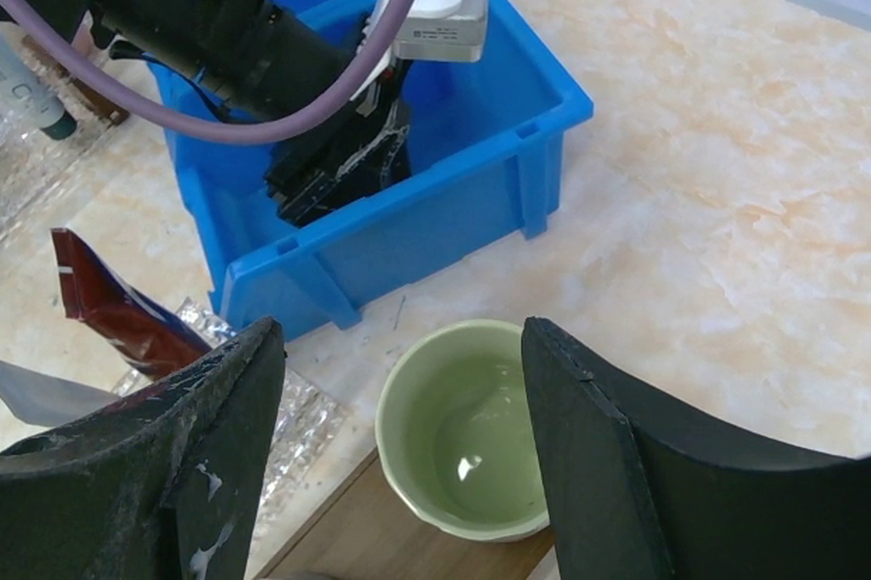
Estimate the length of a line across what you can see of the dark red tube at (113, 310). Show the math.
Actual size ≈ 2.4 cm
Edges: (96, 332), (131, 288)
Size in the image = √((131 - 96)² + (332 - 288)²) = 56 px
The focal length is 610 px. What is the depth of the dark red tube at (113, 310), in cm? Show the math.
Distance = focal length × actual size / size in the image = 610 × 2.4 / 56 = 26.1 cm
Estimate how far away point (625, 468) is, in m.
0.079
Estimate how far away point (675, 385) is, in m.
0.347
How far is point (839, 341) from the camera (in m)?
0.341
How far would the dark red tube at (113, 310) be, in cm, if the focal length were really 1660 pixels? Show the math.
Distance = focal length × actual size / size in the image = 1660 × 2.4 / 56 = 71.1 cm
